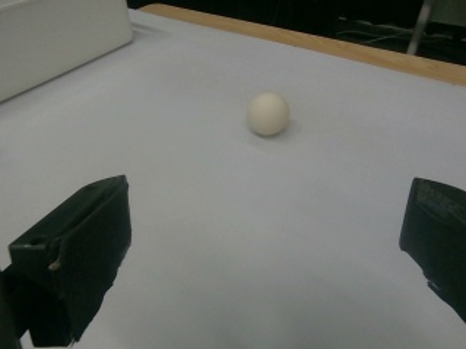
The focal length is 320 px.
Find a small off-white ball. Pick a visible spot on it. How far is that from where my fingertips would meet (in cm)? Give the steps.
Where the fingertips would meet: pixel (258, 193), depth ~ 11.2 cm
Small off-white ball: pixel (269, 108), depth ~ 28.4 cm
Forward = object depth - fingertip depth = 28.4 - 11.2 = 17.2 cm
Right of the fingertips ~ 2.4 cm
Down from the fingertips ~ -6.6 cm
Distance = sqrt(forward**2 + right**2 + down**2) = sqrt(17.2**2 + 2.4**2 + (-6.6)**2) = 18.6 cm
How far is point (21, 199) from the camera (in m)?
0.27
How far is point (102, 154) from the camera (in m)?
0.30
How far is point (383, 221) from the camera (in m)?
0.23
